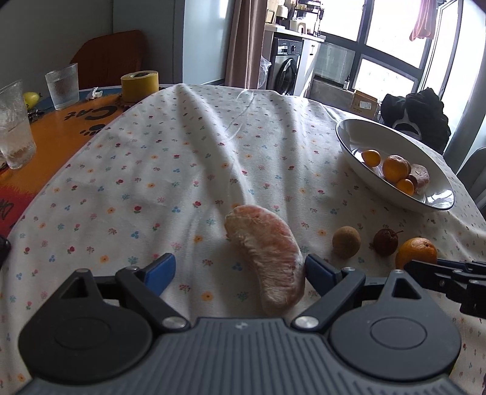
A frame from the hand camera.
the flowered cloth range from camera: 8.3 in
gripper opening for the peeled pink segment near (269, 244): 1.3 in
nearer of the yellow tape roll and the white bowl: the white bowl
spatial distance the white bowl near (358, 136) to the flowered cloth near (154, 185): 11.8 in
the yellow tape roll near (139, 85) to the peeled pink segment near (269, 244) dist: 15.7 in
